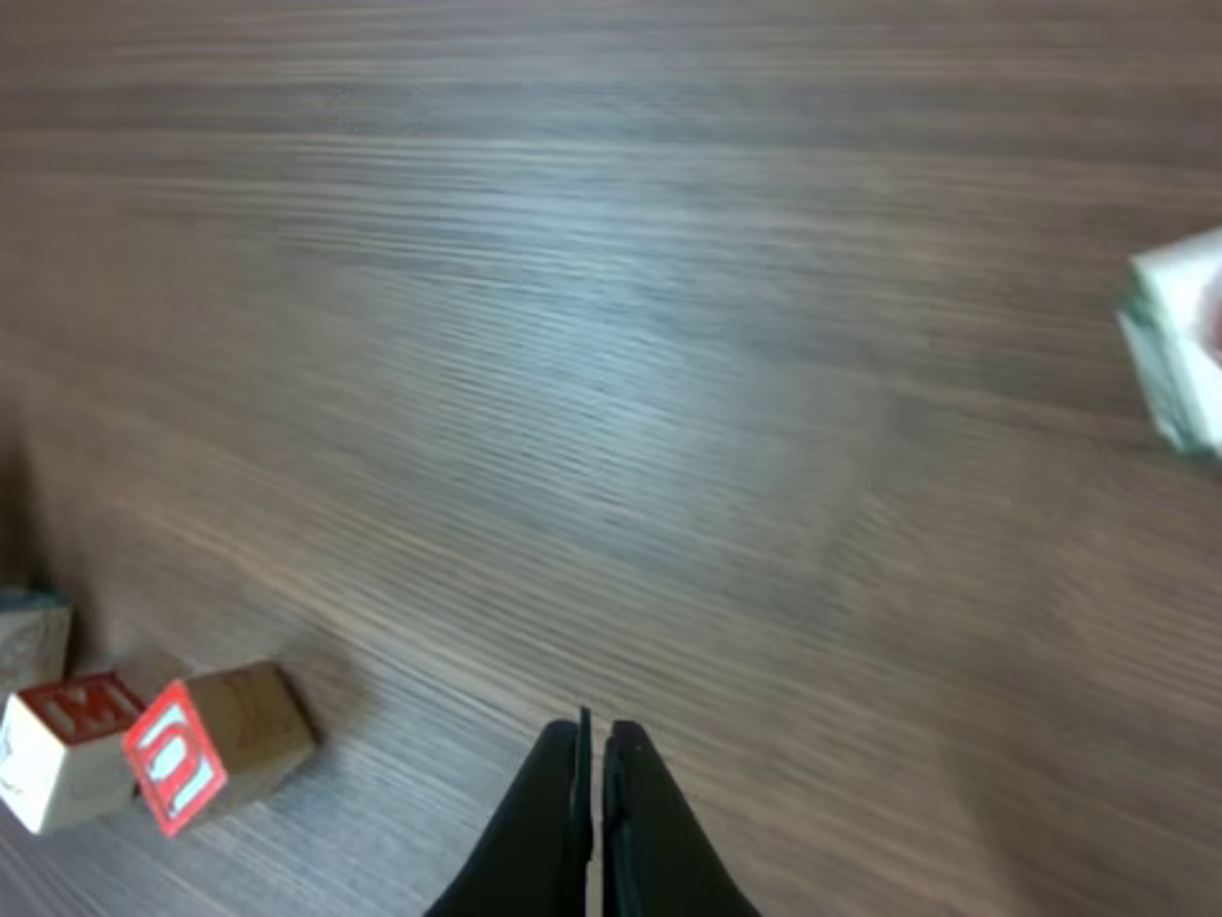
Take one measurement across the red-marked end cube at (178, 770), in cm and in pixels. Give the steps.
True size ≈ 2.9 cm
Opposite edges: (150, 709), (197, 810)
Size in pixels = √((197 - 150)² + (810 - 709)²) = 111 px
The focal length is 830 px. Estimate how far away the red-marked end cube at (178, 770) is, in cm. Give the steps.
Depth = focal length × true size / size in pixels = 830 × 2.9 / 111 = 21.7 cm
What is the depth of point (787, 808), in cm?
17.1
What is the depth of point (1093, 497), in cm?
14.9
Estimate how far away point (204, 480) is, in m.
0.249
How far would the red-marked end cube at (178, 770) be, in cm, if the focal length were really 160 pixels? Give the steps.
Depth = focal length × true size / size in pixels = 160 × 2.9 / 111 = 4.2 cm
